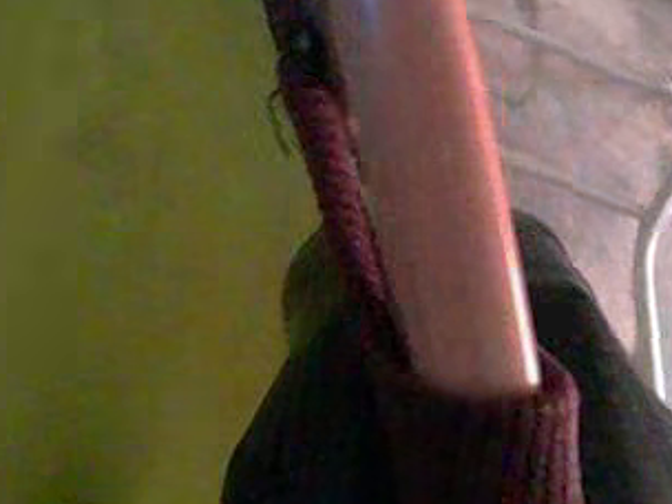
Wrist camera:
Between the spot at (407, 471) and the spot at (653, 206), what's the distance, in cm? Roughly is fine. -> Roughly 100 cm in a straight line.
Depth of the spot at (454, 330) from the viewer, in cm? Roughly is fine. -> Around 6 cm.
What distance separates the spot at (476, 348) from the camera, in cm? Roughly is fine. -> The camera is 6 cm from the spot at (476, 348).
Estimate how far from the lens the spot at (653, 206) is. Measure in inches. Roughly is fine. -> 39 in, roughly.
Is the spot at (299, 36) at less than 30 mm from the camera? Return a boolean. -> False
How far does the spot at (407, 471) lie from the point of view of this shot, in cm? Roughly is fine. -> Approximately 6 cm.
